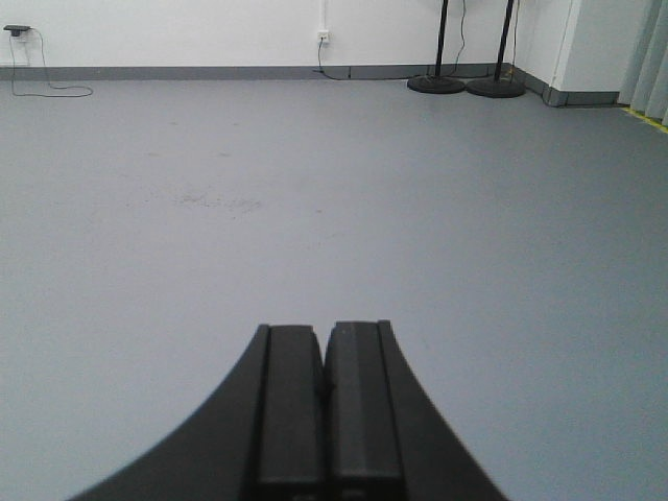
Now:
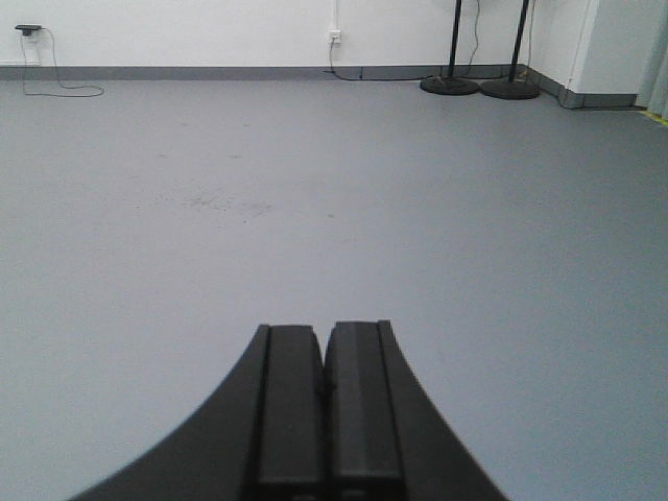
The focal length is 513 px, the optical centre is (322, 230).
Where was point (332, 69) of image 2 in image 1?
[321, 68]
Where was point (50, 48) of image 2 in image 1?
[39, 49]
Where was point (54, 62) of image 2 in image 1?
[43, 62]
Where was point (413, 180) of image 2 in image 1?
[401, 176]
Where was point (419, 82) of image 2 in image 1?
[406, 82]
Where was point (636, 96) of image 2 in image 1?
[618, 94]
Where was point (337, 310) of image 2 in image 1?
[328, 305]
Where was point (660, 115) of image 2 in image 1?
[642, 112]
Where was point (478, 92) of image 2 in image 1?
[464, 91]
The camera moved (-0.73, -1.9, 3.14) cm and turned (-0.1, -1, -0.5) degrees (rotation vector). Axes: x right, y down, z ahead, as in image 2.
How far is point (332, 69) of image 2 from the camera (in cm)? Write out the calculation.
Match in image 1: (321, 68)
Lens distortion: small
Corrected for the turn = (321, 68) rotated by (0.1, 1, 0.5) degrees = (331, 67)
Shift in y = 67 - 69 = -2 px, too small to triangulate
Depth ≈ 365.3 cm
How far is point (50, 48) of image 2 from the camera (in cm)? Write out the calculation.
Match in image 1: (39, 49)
Lens distortion: small
Corrected for the turn = (39, 49) rotated by (0.1, 1, 0.5) degrees = (52, 47)
Shift in x = 52 - 50 = 2 px, too small to triangulate
Depth ≈ 349.0 cm
